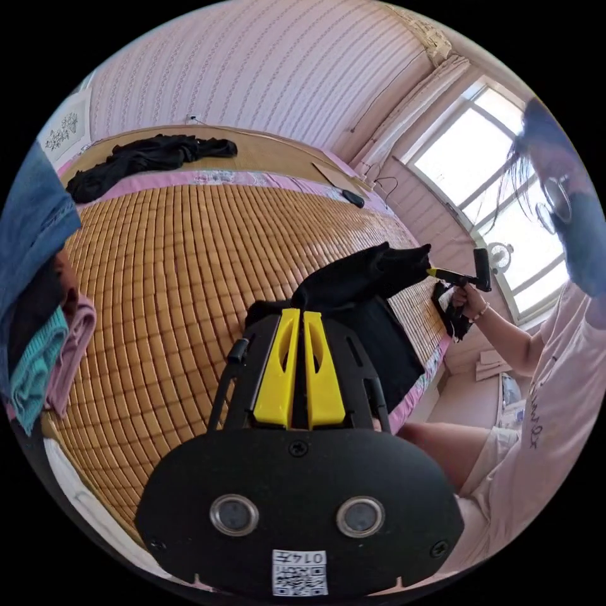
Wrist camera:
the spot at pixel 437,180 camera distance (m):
1.41
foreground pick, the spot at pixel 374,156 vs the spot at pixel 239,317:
spot at pixel 239,317
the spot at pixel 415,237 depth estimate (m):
1.70
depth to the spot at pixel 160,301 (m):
0.30
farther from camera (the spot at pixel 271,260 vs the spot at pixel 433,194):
spot at pixel 433,194
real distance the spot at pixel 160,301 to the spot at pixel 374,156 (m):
2.36
